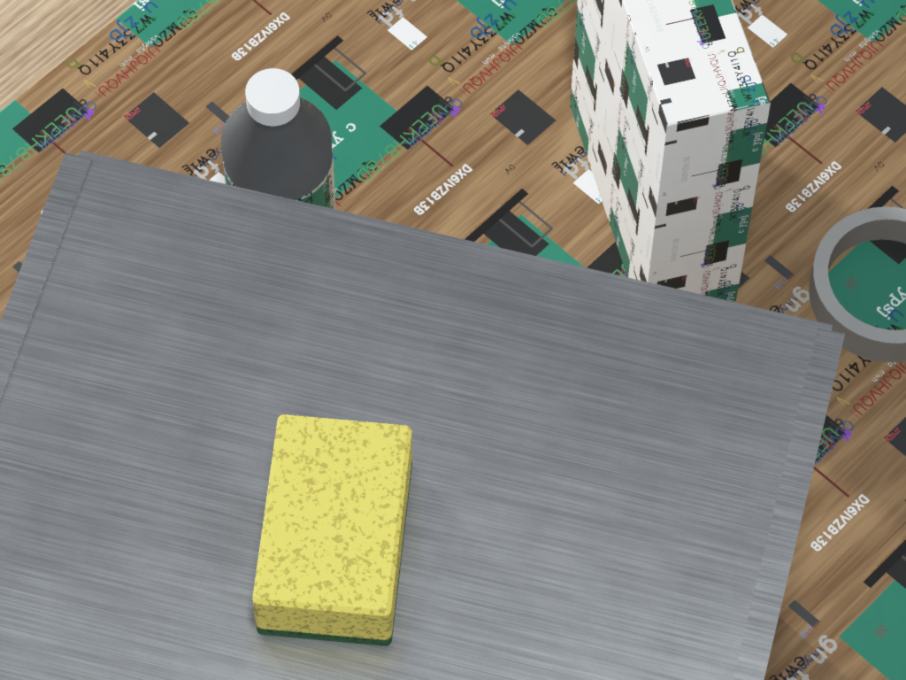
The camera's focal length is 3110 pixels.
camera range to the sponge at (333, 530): 1.4 metres
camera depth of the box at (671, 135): 1.7 metres
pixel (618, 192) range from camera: 1.8 metres
